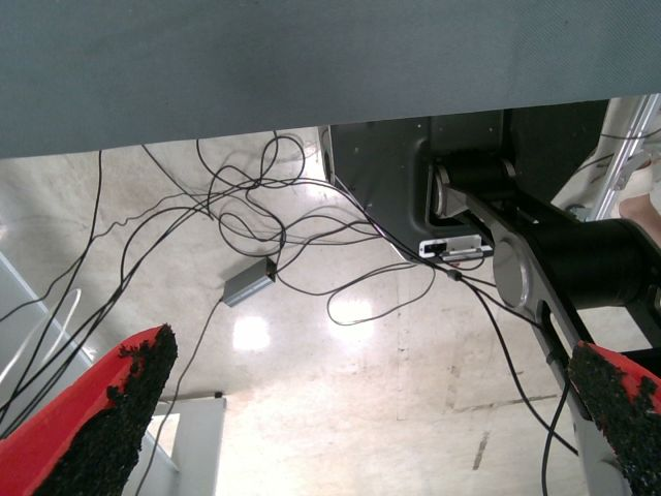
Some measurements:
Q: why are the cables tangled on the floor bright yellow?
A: they aren't yellow, the tangled cables are dark, pretty much black.
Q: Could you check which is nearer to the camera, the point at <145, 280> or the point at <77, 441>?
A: point at <77, 441>
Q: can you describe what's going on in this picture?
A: it's a view down toward a pale, shiny floor with a messy tangle of dark cables running across it. there's black robot-like machinery on the right and a plain grey surface across the top. two red fingers with rough black pads poke in from the lower sides.
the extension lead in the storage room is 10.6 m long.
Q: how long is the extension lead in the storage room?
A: 10.6 m
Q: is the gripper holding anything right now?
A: no, there's nothing between its fingers.
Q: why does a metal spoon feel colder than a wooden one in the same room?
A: metal conducts heat away from your hand faster than wood does.
